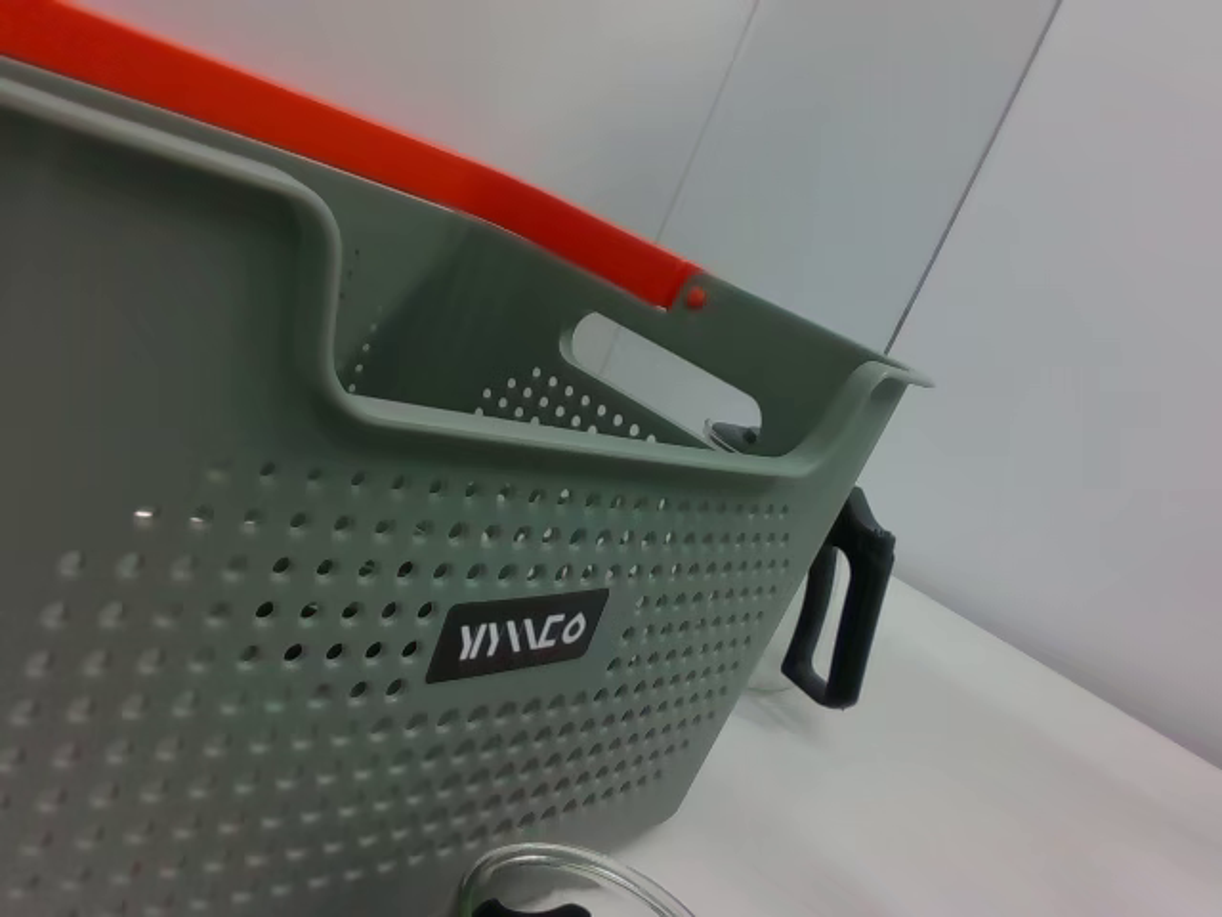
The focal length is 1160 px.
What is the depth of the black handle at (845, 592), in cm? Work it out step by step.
Real span ≈ 10.0 cm
Edge pixels: (815, 699), (870, 508)
Apparent span = √((870 − 815)² + (699 − 508)²) = 199 px
Depth = focal length × real span ÷ apparent span = 1160 × 10.0 ÷ 199 = 58.3 cm
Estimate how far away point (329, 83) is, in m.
0.485
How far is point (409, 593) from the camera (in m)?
0.259
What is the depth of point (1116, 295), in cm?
88.8
